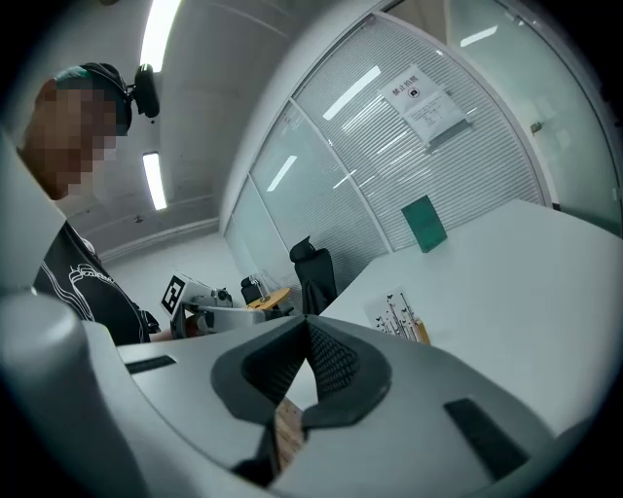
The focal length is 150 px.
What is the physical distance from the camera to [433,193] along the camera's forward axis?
2.307 feet

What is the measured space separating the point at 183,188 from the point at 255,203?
2.38 meters

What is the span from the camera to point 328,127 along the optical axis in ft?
3.27

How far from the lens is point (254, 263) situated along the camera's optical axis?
267.6 cm

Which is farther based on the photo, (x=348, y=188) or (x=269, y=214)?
(x=269, y=214)

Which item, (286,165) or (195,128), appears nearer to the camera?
(286,165)

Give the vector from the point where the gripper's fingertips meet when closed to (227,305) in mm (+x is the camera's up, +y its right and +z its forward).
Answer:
(-52, -137, 121)

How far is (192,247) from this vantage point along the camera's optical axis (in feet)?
10.42

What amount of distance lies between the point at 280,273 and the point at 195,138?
2.94 meters

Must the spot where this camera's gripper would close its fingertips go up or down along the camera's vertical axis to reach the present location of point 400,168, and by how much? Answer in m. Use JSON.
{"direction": "up", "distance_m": 0.547}

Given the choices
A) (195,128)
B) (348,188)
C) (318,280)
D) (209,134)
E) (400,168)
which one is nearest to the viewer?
(400,168)

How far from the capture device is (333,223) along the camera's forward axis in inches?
50.66

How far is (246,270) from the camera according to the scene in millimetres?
3097

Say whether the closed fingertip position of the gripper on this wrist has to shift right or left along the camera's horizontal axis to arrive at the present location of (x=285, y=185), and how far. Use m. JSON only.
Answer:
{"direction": "left", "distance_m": 0.256}

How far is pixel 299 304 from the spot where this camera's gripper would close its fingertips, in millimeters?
2136

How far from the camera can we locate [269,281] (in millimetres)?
2483

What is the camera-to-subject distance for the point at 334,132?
0.98 meters

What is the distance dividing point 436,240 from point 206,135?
3.56m

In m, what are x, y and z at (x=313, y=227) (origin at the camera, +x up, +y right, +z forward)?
(0.191, 0.043, 1.458)

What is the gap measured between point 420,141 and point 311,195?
3.167 feet

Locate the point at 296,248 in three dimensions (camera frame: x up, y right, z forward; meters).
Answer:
(-0.022, -0.123, 1.362)

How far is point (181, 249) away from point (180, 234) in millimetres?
410

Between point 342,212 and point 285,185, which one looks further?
point 285,185

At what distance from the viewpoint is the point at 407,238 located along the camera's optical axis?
892 mm

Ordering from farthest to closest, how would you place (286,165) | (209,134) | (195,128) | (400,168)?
1. (209,134)
2. (195,128)
3. (286,165)
4. (400,168)

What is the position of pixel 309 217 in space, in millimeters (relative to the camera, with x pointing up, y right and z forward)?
(289, -5, 1456)

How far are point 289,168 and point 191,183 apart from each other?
2925mm
